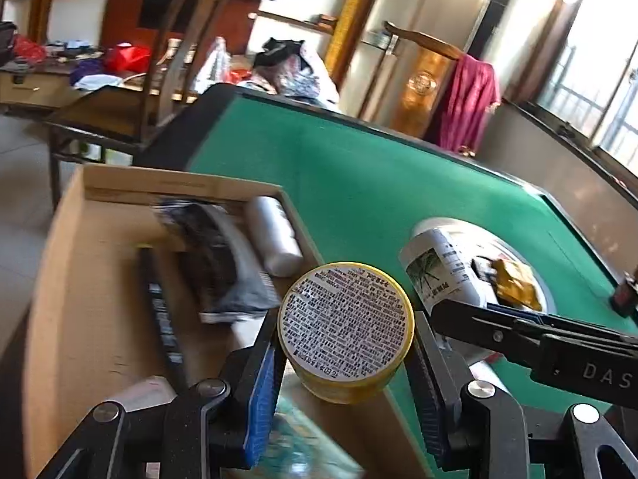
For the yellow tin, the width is 1.5 in.
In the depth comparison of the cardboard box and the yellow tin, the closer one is the yellow tin.
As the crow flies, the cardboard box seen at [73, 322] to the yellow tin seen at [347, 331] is 8.2 in.
